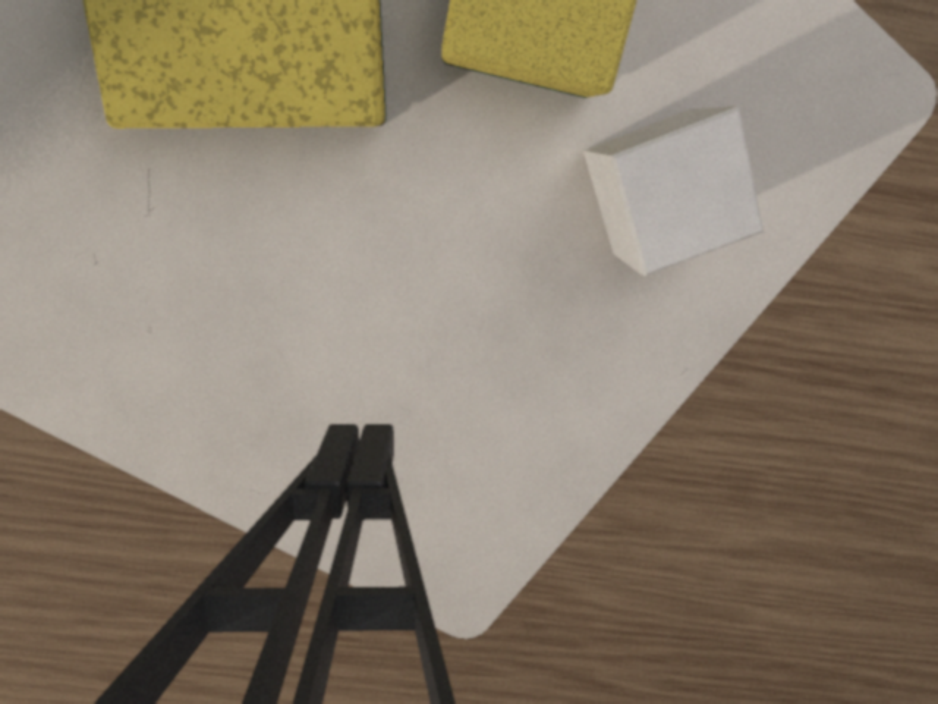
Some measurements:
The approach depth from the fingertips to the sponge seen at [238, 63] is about 11 cm.
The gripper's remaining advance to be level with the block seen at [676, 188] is 9 cm.
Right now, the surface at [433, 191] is 14 cm from the gripper tips.
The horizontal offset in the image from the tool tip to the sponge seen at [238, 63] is 5 cm left.
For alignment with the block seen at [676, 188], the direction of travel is right.
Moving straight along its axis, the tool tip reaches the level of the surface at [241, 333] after 13 cm.
